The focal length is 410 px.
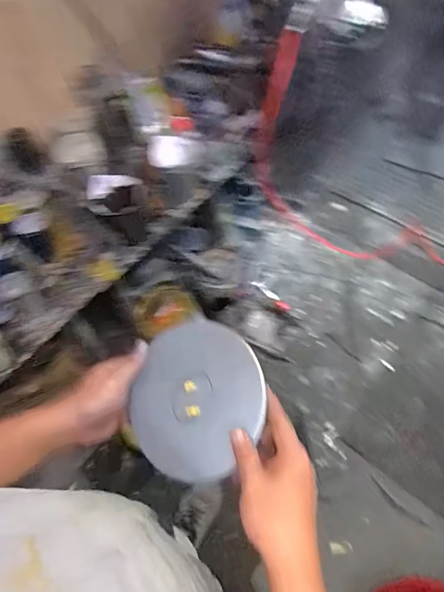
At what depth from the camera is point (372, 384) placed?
1460mm

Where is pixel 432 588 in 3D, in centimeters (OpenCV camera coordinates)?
(51.5, 71.3, 101.6)

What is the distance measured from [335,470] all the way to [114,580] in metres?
1.19

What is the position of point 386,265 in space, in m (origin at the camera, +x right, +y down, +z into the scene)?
(0.717, -0.135, 1.741)

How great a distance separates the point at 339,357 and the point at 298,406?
25.0 centimetres

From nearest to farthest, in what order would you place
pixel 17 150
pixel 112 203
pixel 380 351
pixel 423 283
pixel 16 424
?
pixel 16 424 < pixel 112 203 < pixel 17 150 < pixel 380 351 < pixel 423 283

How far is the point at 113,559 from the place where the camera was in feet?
1.01

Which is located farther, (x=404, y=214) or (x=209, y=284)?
(x=404, y=214)

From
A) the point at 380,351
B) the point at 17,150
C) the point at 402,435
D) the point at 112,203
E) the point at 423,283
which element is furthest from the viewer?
the point at 423,283

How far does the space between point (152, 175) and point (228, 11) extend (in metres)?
1.06

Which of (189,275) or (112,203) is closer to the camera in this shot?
(112,203)

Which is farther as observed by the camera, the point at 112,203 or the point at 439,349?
the point at 439,349

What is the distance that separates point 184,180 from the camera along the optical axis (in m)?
1.15

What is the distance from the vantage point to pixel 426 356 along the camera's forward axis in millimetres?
1493

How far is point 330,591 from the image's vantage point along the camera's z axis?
1157 mm

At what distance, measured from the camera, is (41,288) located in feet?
3.29

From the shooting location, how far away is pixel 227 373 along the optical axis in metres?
0.48

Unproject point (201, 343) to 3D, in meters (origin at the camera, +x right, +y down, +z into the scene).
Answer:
(-0.024, 0.056, 0.486)

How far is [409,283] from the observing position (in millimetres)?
1695

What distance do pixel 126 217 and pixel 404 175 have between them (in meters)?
1.68

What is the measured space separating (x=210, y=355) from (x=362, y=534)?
3.501ft

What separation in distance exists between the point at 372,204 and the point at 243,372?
1708 millimetres

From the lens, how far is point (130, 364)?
0.49 m
